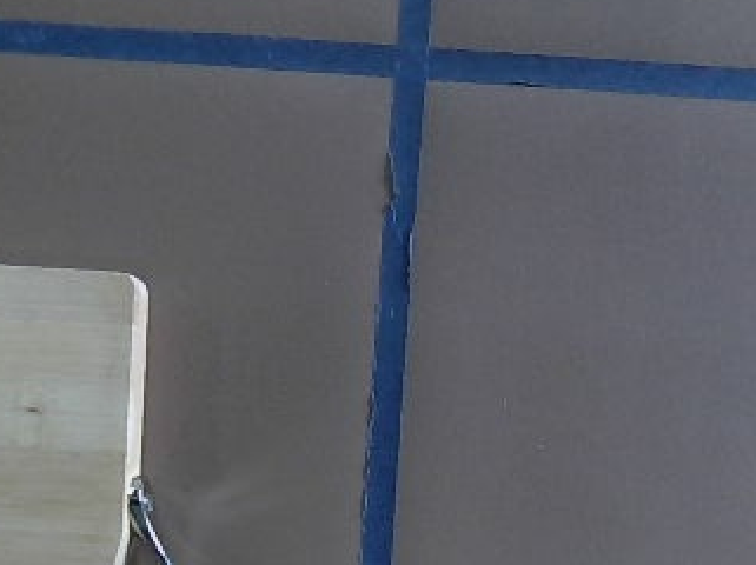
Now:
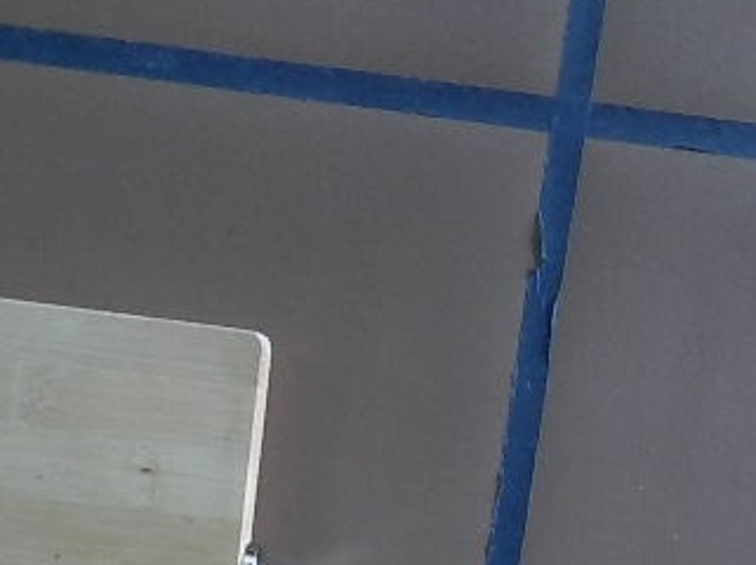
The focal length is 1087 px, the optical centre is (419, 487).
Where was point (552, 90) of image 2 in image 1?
[393, 39]
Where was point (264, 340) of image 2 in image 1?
[138, 281]
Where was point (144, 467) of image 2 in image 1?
[31, 407]
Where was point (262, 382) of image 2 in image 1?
[138, 321]
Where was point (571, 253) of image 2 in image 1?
[421, 187]
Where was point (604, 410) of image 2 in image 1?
[464, 331]
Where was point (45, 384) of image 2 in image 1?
out of view
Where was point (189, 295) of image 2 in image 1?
[69, 249]
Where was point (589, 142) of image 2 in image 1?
[430, 84]
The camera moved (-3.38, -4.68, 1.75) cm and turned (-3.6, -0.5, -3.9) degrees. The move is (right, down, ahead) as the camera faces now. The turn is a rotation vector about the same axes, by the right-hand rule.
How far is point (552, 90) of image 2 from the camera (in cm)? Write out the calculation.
Same point in image 1: (393, 39)
Lens distortion: small
Corrected for the turn = (393, 39) rotated by (3.6, 0.5, 3.9) degrees = (436, -43)
Parallax in y = -43 − 90 = -133 px
Pixels from centre = -43 − 487 = -530 px
Depth = (focal length × move down − pixels from centre × move ahead) / parallax = (1087 × (-4.68) − (-530) × 1.75) / (-133) = (-5087.16 − (-927.5)) / (-133) = -4159.66 / (-133) = 31.3 cm
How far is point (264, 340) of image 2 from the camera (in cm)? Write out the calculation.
Same point in image 1: (138, 281)
Lens distortion: small
Corrected for the turn = (138, 281) rotated by (3.6, 0.5, 3.9) degrees = (161, 191)
Parallax in y = 191 − 340 = -149 px
Pixels from centre = 191 − 487 = -296 px
Depth = (focal length × move down − pixels from centre × move ahead) / parallax = (1087 × (-4.68) − (-296) × 1.75) / (-149) = (-5087.16 − (-518)) / (-149) = -4569.16 / (-149) = 30.7 cm
